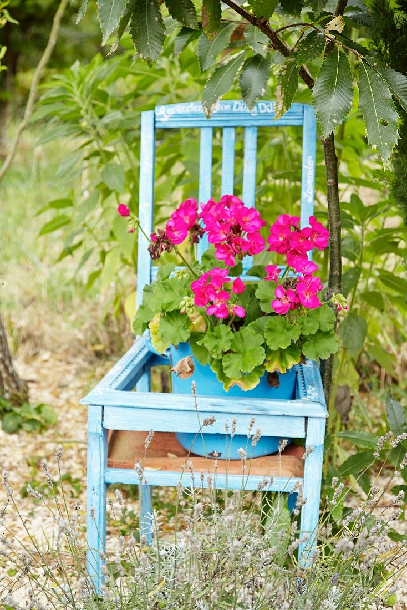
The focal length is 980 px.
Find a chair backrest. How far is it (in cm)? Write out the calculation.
Pixel: (229, 126)
Opposite edges: (139, 202), (313, 109)
Size in pixels = √((313 − 139)² + (202 − 109)²) = 197 px
True size ≈ 44.7 cm
Distance from the camera = focal length × true size ÷ size in pixels = 980 × 44.7 ÷ 197 = 222.4 cm
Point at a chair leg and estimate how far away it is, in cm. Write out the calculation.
Pixel: (95, 494)
Opposite edges: (97, 407), (97, 590)
Size in pixels = 590 − 407 = 183 px
True size ≈ 34.0 cm
Distance from the camera = focal length × true size ÷ size in pixels = 980 × 34.0 ÷ 183 = 182.1 cm
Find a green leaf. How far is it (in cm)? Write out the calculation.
Pixel: (377, 111)
Opposite edges: (365, 62), (387, 159)
Size in pixels = √((387 − 365)² + (159 − 62)²) = 99 px
True size ≈ 16.3 cm
Distance from the camera = focal length × true size ÷ size in pixels = 980 × 16.3 ÷ 99 = 161.4 cm
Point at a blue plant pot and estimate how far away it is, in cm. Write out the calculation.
Pixel: (217, 389)
Opposite edges: (172, 373), (289, 440)
Size in pixels = √((289 − 172)² + (440 − 373)²) = 135 px
True size ≈ 26.0 cm
Distance from the camera = focal length × true size ÷ size in pixels = 980 × 26.0 ÷ 135 = 188.7 cm
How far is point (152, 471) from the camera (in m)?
1.819
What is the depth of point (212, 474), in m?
1.801
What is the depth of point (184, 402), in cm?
179.9
